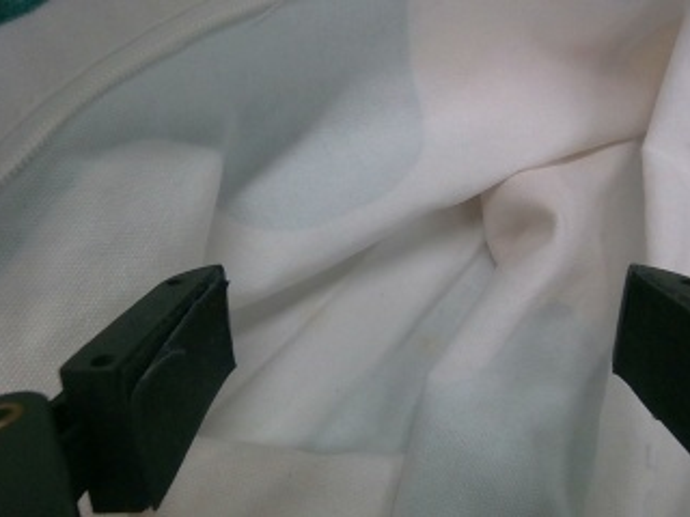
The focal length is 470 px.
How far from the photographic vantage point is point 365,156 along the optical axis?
18.0cm

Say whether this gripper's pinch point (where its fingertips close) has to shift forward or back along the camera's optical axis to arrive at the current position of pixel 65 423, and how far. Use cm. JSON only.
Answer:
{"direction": "back", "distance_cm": 4.6}

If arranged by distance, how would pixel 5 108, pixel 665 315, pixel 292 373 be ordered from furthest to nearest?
1. pixel 292 373
2. pixel 5 108
3. pixel 665 315

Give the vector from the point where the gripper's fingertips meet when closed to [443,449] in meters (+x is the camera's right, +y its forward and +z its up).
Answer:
(0.013, 0.031, -0.053)

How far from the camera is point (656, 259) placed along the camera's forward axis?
138 millimetres

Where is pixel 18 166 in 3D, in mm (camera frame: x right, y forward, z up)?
(-71, 105, 20)

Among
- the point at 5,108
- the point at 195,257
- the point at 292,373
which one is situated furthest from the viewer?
the point at 292,373

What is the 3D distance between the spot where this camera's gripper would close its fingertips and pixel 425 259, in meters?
0.082

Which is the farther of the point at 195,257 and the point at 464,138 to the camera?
the point at 464,138

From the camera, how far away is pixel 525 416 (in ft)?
0.477

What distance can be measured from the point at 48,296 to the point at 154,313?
5.0 cm

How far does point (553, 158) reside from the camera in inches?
7.38

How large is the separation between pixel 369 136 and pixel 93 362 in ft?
0.454

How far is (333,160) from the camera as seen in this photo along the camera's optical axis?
179 millimetres

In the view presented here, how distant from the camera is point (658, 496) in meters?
0.103

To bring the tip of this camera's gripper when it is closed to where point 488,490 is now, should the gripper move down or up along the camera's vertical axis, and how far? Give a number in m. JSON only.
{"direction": "down", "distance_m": 0.061}

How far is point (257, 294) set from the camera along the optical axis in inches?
6.66

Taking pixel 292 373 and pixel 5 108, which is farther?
pixel 292 373

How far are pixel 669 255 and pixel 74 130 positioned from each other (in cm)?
17.2

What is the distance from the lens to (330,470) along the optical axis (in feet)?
0.481

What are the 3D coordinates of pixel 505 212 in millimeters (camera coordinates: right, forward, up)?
(63, 179, 18)

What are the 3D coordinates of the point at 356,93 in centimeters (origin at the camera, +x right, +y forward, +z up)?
(0.5, 18.3, 6.5)

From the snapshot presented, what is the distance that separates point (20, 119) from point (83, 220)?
0.087 ft

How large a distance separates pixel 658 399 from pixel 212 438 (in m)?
0.133

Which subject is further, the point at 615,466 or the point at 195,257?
the point at 195,257

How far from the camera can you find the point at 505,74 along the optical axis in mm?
195

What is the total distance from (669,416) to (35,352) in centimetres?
13.0
